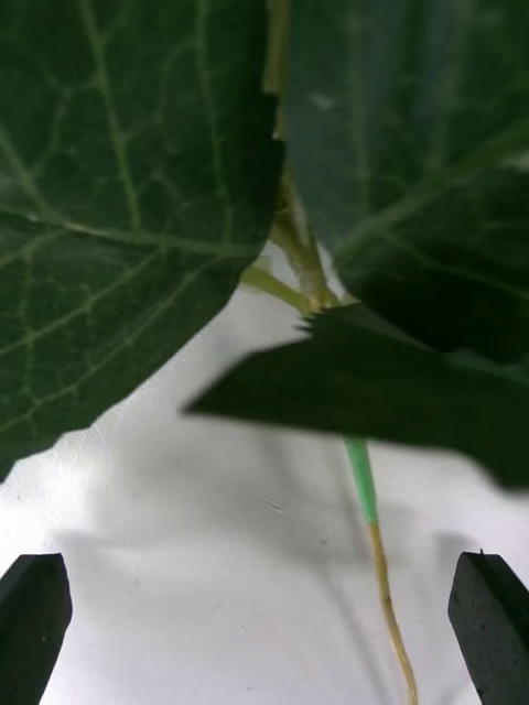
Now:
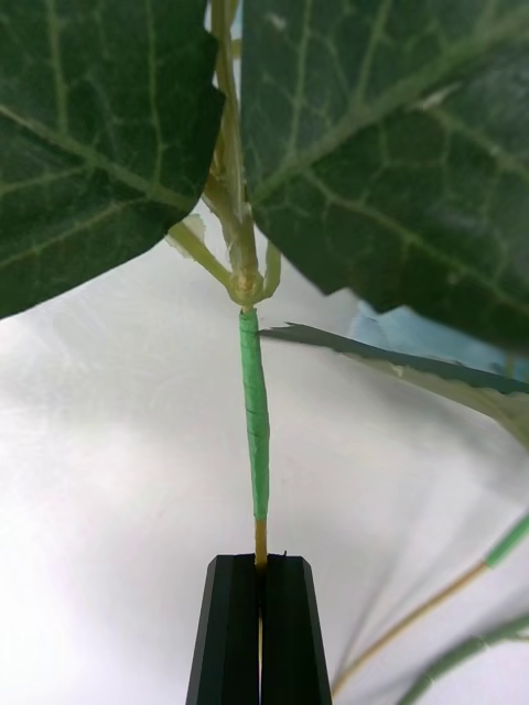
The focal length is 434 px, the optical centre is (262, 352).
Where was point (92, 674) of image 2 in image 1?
out of view
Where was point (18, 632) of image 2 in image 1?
out of view
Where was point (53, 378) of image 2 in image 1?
out of view
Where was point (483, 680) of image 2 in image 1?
out of view
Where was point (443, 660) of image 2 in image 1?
out of view
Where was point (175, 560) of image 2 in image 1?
[162, 643]
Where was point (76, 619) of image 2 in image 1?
out of view
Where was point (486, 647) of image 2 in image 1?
out of view
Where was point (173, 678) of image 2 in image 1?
out of view
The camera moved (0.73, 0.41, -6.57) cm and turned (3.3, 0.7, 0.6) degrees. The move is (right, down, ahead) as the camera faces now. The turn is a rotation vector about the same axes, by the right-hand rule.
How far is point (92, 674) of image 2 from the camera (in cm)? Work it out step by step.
Match in image 1: out of view, so can't triangulate
Depth ≈ 20.9 cm
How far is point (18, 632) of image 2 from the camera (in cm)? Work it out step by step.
Match in image 1: out of view, so can't triangulate
Depth ≈ 20.1 cm
